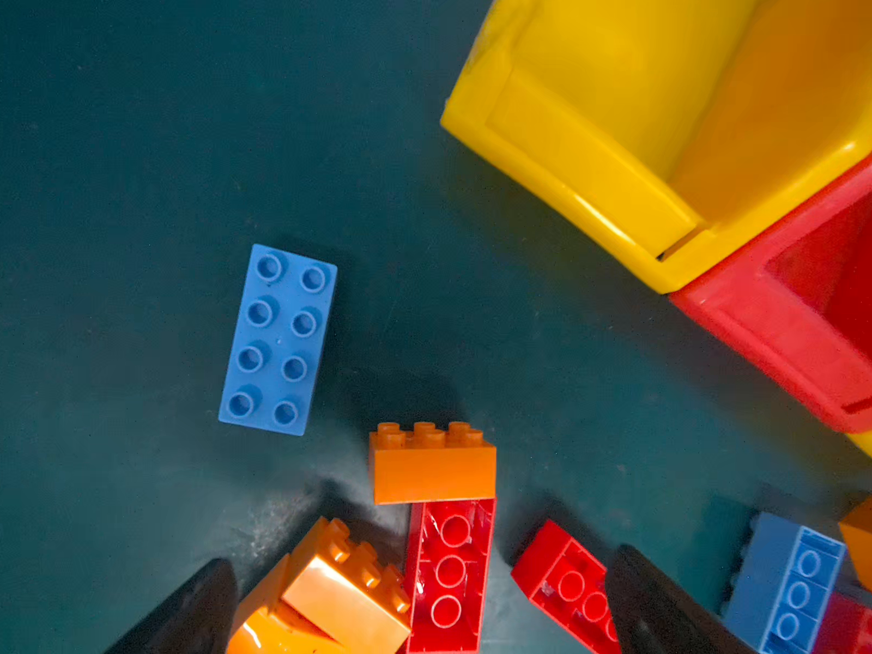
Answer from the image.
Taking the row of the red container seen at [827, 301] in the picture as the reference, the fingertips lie below it.
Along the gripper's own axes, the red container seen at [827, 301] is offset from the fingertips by 23.3 cm to the right, 2.1 cm up and 13.1 cm forward.
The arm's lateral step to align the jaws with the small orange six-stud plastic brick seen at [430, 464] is 0.7 cm to the right.
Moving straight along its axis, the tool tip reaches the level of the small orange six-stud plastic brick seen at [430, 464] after 4.8 cm.
